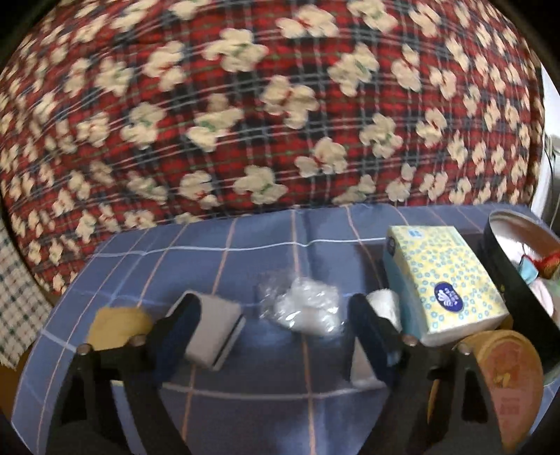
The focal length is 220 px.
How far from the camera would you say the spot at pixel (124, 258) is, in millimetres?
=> 281 mm.
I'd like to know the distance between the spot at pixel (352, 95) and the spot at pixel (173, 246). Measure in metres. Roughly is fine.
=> 0.33 m.
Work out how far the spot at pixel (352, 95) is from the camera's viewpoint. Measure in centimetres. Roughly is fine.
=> 23 cm.
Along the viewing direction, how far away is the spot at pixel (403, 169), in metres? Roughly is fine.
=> 0.30 m.
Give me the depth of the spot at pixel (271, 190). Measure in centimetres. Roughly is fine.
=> 32 cm.
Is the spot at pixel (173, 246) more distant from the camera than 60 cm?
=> No.
